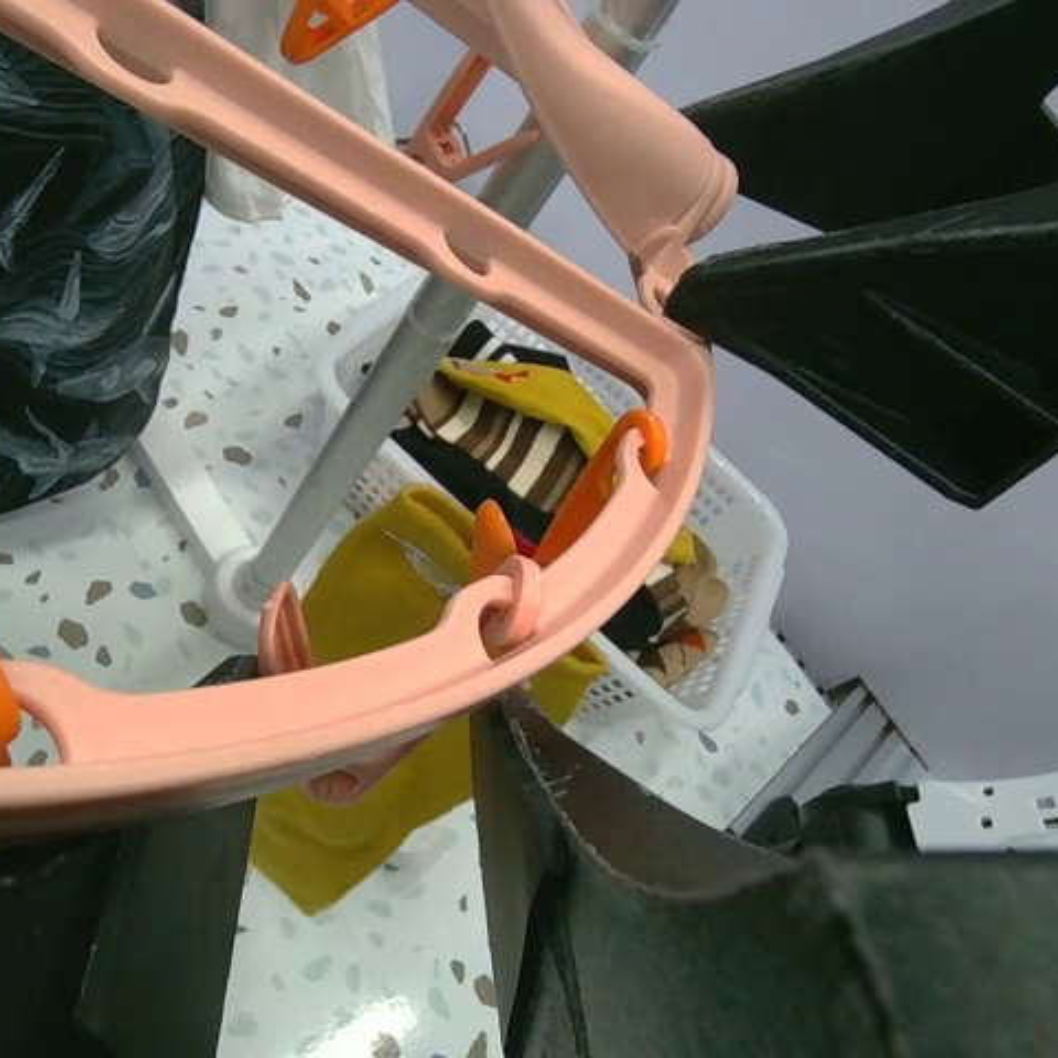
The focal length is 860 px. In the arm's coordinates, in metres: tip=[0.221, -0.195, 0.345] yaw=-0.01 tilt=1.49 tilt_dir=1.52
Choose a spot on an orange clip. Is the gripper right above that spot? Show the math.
Orange clip: pixel (591, 490)
Spot straight below the gripper: (364, 678)
Error right in the image ~ 0.027 m
Error up in the image ~ 0.026 m
Image right, in the arm's axes = (cos(yaw), sin(yaw)) = (cos(-0.01), sin(-0.01)) = (1.000, -0.010)
Image up, in the arm's axes = (-sin(yaw), cos(yaw)) = (0.010, 1.000)
Move = error right * image right + error up * image up = 0.027 * (1.000, -0.010) + 0.026 * (0.010, 1.000) = (0.027, 0.026) m
Target = tip + move = (0.221, -0.195) + (0.027, 0.026) = (0.248, -0.169) m
Distance to move = sqrt(0.027**2 + 0.026**2) = 0.037 m
Lined up (within 0.02 m)? 0.037 >= 0.02, so no
